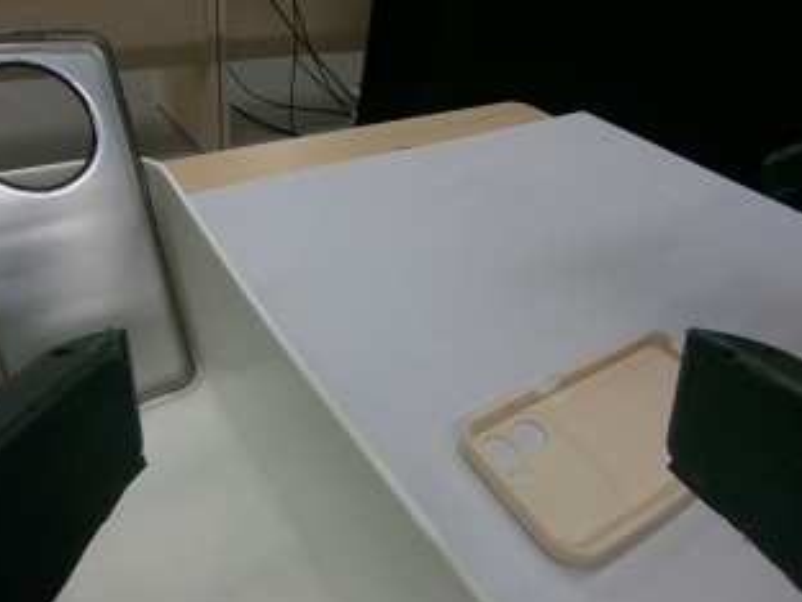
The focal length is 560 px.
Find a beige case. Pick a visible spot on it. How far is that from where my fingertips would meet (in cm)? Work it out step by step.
Where the fingertips would meet: pixel (407, 346), depth: about 11.4 cm
Beige case: pixel (566, 443), depth: about 28.3 cm
Forward = object depth - fingertip depth = 28.3 - 11.4 = 16.9 cm
Right of the fingertips: about 9.6 cm
Down from the fingertips: about 6.1 cm
Distance = sqrt(forward^2 + right^2 + down^2) = sqrt(16.9^2 + 9.6^2 + 6.1^2) = 20.4 cm
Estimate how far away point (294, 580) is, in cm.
21.4
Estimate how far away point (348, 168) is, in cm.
48.5
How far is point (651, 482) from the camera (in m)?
0.27
